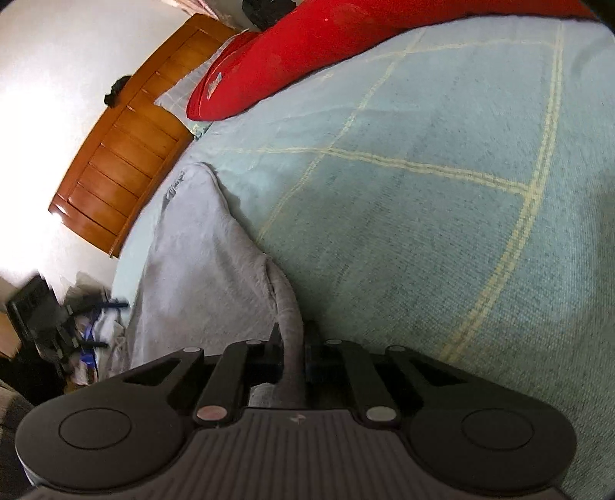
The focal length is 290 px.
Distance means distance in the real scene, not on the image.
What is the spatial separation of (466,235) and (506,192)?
0.082 ft

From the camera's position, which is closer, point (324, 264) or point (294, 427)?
point (294, 427)

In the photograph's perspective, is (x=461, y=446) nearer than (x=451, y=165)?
Yes

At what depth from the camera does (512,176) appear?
0.291 ft

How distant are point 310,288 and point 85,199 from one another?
68.61 inches

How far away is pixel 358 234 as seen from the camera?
140 millimetres

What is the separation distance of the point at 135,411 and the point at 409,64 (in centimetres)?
26.1

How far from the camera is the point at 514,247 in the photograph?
80 mm

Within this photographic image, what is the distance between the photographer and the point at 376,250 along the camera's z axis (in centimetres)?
12.7

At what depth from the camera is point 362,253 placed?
0.133 metres

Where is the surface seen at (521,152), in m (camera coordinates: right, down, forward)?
(0.090, -0.048, 0.089)

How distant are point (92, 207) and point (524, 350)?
1.830m

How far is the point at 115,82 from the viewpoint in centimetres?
114.9

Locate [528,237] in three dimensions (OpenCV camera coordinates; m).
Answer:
(0.077, -0.011, 0.077)

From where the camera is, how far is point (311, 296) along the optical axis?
14.7 centimetres

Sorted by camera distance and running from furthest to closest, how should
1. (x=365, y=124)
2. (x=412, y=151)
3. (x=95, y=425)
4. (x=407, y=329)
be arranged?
(x=365, y=124), (x=412, y=151), (x=407, y=329), (x=95, y=425)

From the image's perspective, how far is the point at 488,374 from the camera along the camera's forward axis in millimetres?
76
